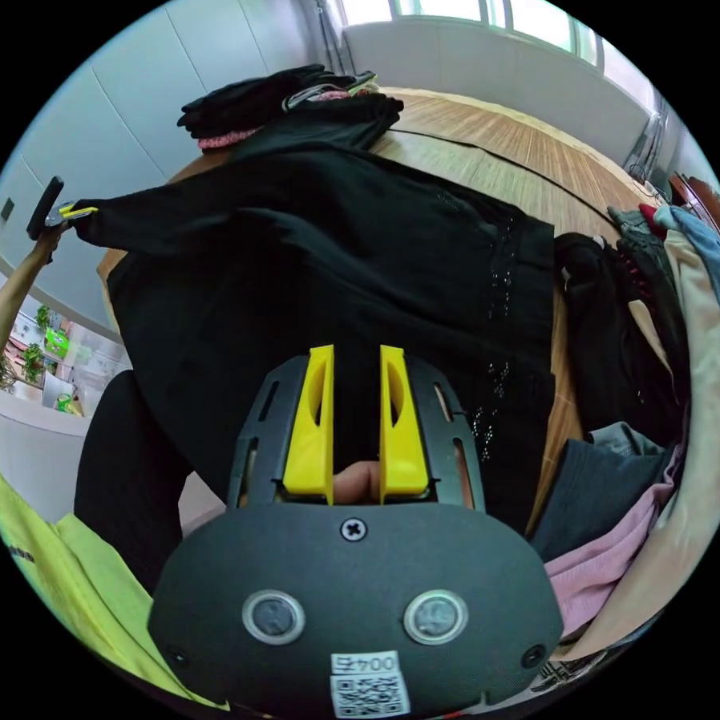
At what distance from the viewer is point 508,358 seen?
17.3 centimetres

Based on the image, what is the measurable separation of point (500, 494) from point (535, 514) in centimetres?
5.6

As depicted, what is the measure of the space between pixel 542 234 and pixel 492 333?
0.186m

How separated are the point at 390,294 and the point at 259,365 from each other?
0.144 meters

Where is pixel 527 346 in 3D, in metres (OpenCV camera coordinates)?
(0.163, -0.013, 0.181)

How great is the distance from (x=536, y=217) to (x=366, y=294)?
1.080 feet

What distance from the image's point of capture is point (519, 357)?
0.176m

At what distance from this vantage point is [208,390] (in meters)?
0.211

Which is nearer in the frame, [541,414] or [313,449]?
[313,449]

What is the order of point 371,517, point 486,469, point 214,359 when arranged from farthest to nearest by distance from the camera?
point 214,359
point 486,469
point 371,517

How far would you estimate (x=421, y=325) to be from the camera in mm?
185

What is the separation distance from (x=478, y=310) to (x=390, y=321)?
0.302 feet

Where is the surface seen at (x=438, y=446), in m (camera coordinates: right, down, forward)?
(0.027, 0.029, 0.070)

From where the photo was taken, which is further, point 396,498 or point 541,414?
point 541,414

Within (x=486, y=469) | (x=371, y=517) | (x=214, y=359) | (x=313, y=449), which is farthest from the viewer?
(x=214, y=359)

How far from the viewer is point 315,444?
7.0cm

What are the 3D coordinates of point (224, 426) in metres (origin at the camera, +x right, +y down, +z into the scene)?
(-0.137, 0.066, 0.196)

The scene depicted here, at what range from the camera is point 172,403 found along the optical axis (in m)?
0.212

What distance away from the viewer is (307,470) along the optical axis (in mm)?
63

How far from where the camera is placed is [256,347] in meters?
0.214

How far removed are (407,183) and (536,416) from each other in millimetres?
326

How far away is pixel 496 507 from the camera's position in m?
0.147

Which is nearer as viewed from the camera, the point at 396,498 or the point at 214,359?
the point at 396,498
